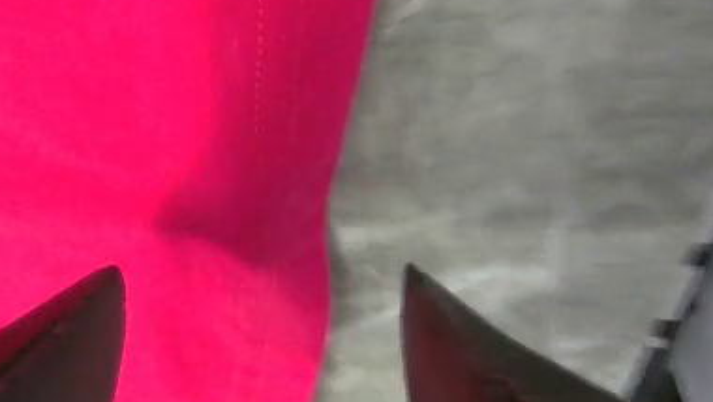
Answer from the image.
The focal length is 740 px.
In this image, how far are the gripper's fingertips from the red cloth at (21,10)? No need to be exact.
7 cm
